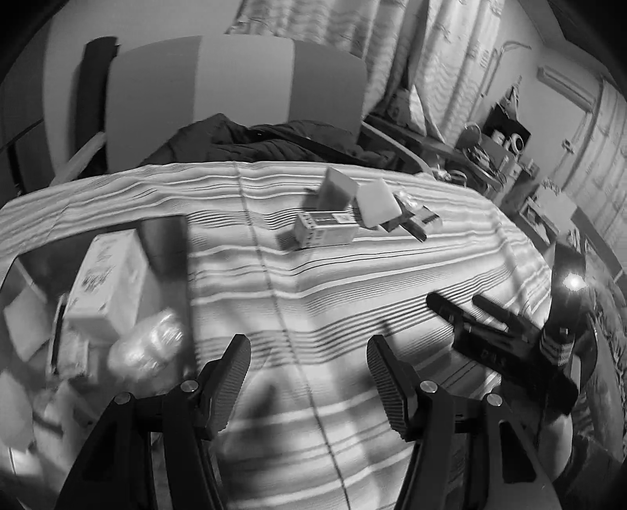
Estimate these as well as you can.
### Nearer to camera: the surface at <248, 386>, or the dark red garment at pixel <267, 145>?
The surface at <248, 386>.

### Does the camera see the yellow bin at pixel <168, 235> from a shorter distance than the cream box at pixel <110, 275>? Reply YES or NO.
NO.

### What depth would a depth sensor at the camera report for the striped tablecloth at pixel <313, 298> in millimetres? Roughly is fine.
~237 mm.

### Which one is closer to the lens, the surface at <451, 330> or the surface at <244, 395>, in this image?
The surface at <244, 395>.

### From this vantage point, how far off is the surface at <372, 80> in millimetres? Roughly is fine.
~901 mm.

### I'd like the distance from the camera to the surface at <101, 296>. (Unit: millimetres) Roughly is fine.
~132 mm.

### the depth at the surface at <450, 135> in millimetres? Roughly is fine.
~1334 mm.

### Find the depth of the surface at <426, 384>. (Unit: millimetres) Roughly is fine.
~71 mm.

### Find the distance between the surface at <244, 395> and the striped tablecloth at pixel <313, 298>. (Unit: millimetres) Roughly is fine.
~115 mm.

